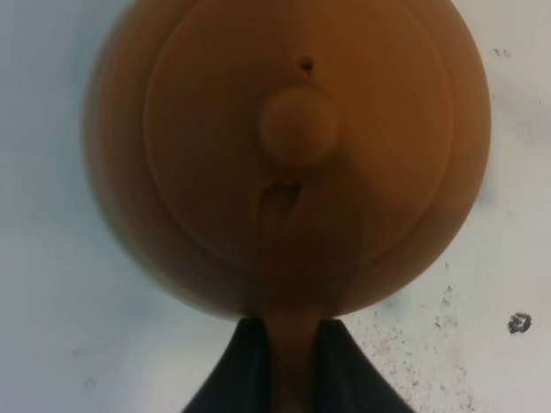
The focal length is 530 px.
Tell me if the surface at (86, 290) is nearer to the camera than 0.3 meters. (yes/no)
yes
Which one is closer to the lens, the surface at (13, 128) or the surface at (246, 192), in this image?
surface at (246, 192)
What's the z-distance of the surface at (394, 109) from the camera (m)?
0.107
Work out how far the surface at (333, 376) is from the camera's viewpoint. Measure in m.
0.094
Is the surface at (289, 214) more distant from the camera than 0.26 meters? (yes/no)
no
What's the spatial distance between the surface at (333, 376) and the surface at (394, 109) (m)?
0.052
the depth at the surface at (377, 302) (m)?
0.175
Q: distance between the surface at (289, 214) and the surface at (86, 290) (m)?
0.093
